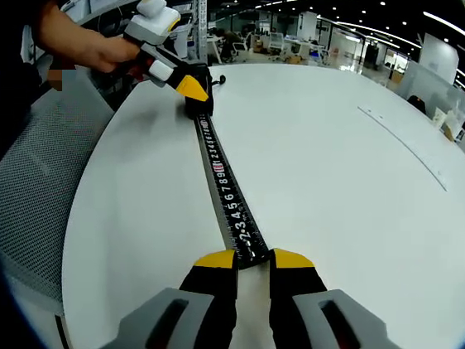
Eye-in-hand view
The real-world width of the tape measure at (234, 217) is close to 0.026 m.
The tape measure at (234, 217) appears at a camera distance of 0.132 m.
